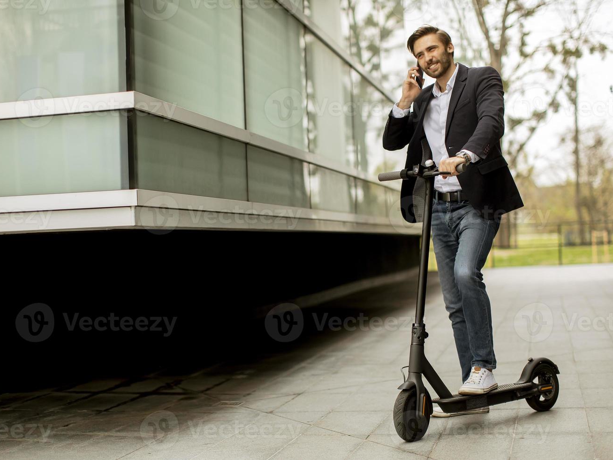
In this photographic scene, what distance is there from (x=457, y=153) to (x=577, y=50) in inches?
785

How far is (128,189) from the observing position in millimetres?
4295

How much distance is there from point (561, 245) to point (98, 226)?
24.8 meters

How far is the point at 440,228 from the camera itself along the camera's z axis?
3730 millimetres

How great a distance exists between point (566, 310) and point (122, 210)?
7036mm

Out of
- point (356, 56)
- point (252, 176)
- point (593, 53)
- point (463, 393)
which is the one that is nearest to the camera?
point (463, 393)

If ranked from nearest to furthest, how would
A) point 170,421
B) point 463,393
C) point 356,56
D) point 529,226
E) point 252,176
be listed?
point 463,393
point 170,421
point 252,176
point 356,56
point 529,226

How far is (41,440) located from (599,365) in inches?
159

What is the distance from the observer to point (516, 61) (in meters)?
23.4

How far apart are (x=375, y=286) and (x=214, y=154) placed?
38.7ft

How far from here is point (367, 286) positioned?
53.0ft

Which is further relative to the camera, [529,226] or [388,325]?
[529,226]

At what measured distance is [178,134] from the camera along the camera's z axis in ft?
16.2

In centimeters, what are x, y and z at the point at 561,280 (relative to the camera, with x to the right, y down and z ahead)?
(577, 115, 1519)

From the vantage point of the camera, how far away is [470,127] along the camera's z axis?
357 centimetres

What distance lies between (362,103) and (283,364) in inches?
231

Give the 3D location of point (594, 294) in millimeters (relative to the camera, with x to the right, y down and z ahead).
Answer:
(4854, 1087, 11304)

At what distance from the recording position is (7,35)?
15.7 feet

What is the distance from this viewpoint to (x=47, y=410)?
192 inches

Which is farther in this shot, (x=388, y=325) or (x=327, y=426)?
(x=388, y=325)

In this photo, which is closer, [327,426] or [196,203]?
[327,426]

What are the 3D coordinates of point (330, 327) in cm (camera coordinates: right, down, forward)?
(33, 131, 904)

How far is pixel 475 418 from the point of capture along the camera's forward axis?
374 cm
